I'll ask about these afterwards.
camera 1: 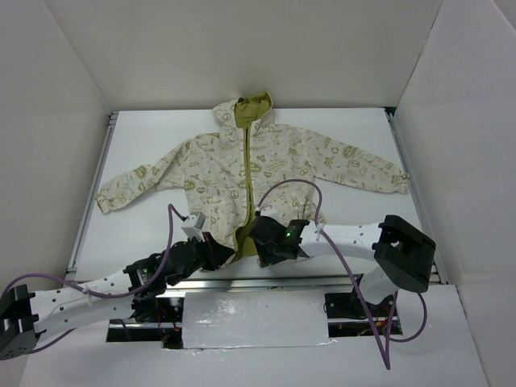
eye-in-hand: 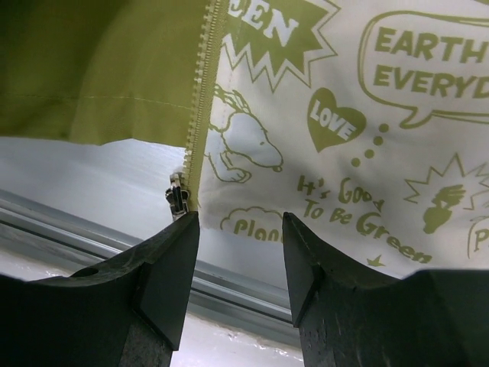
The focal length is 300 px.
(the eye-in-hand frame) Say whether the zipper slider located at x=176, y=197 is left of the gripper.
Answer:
yes
